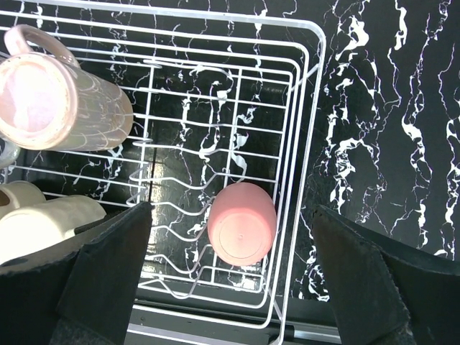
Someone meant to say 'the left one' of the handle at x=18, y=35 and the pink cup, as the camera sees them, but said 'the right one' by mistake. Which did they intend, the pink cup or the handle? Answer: the handle
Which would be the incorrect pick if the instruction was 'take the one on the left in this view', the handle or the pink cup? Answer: the pink cup
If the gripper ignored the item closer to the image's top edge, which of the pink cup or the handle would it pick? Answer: the pink cup
